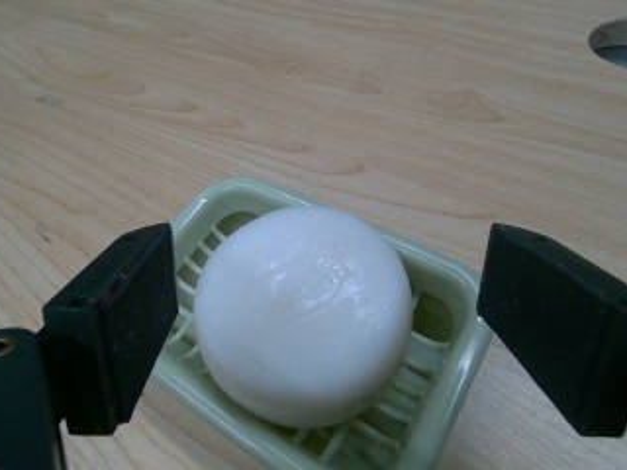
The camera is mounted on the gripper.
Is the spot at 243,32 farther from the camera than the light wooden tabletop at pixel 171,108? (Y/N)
Y
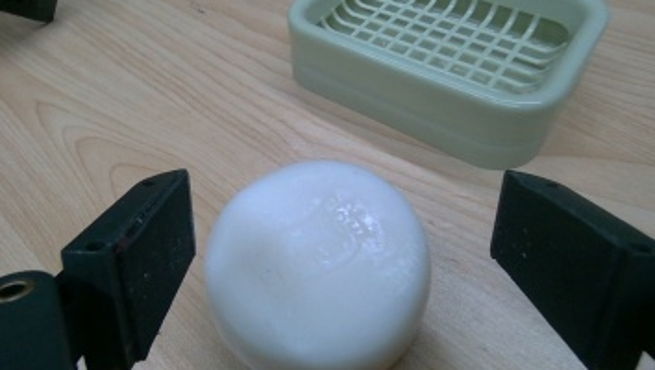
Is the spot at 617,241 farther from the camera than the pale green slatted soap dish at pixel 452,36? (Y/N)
N
